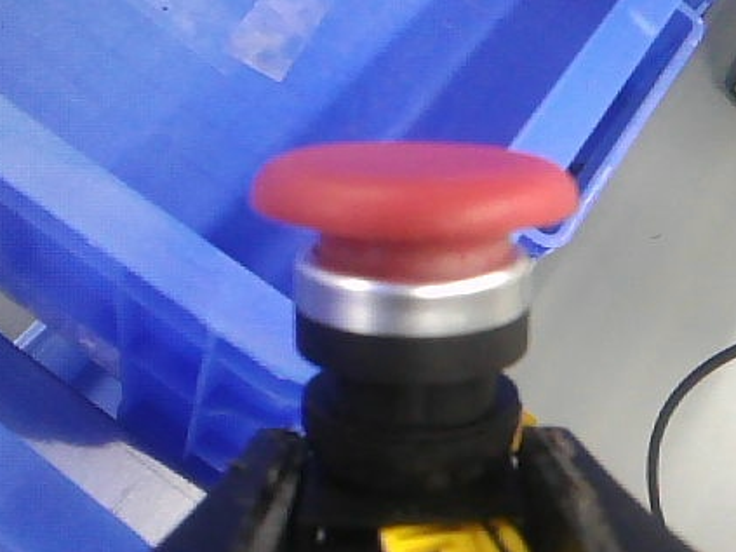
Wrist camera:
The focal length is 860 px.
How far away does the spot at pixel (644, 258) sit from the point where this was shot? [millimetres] 1534mm
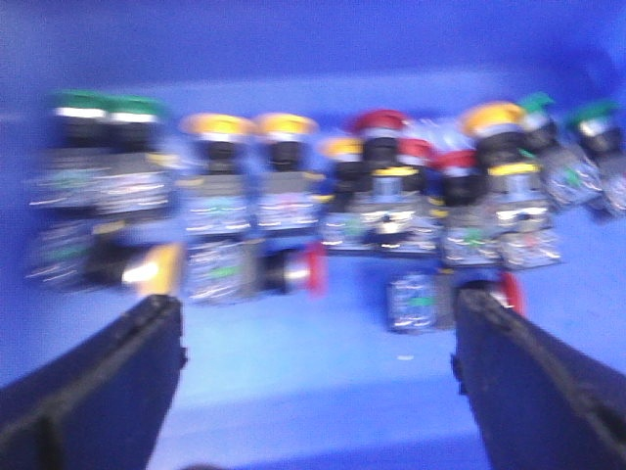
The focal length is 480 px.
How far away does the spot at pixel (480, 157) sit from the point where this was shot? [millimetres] 284mm
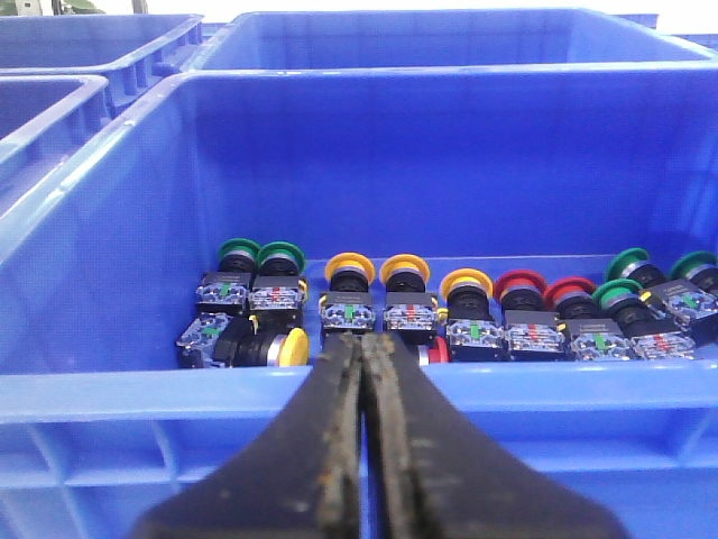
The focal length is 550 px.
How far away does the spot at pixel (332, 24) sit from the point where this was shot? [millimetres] 665mm
